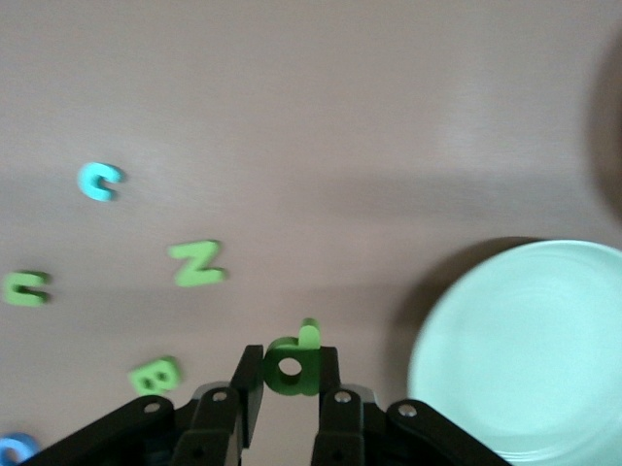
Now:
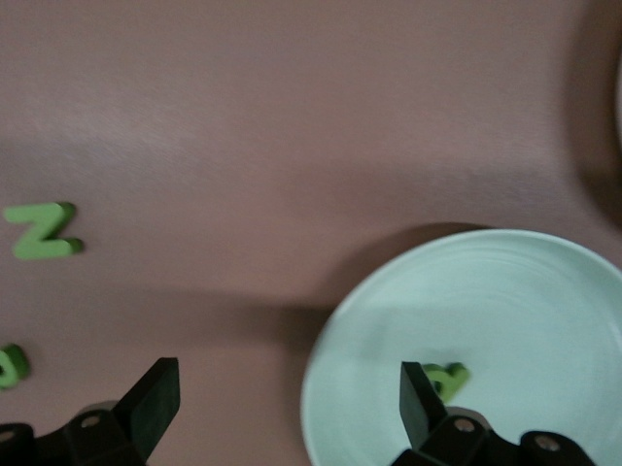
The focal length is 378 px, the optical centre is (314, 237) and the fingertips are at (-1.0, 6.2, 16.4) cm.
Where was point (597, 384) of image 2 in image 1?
out of view
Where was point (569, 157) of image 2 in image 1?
[588, 164]
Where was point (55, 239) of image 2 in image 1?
[208, 269]
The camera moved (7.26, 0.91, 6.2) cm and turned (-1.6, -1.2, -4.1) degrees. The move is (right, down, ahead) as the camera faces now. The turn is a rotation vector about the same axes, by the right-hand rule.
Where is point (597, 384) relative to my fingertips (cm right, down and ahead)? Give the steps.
Same point in image 1: out of view, so can't triangulate
Depth by eye ~ 21.6 cm
Right of the camera ~ 16.4 cm
Down from the camera ~ 8.6 cm
Offset = (right, down, depth) - fingertips = (16.4, 8.6, 21.6) - (-1.0, 6.2, 16.4) = (17.4, 2.4, 5.2) cm
Between the fingers? no
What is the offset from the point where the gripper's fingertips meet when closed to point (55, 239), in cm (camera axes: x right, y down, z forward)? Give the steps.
Same point in image 1: (208, 269)
Lens distortion: small
With the camera's turn undone = (208, 269) rotated by (1.6, 1.2, 4.1) degrees = (215, 251)
Disparity in x = 215 - 55 = 160 px
Pixels from centre = 215 - 314 = -99 px
Depth = (focal length * move right - pixels from centre * move ahead) / disparity = (378 * 7.26 - (-99) * 6.2) / 160 = (2744.28 - (-613.8)) / 160 = 3358.08 / 160 = 21.0 cm
Right of the camera ~ -14.6 cm
Down from the camera ~ 0.1 cm
Offset = (right, down, depth) - fingertips = (-14.6, 0.1, 21.0) - (-1.0, 6.2, 16.4) = (-13.6, -6.1, 4.6) cm
Between the fingers? no
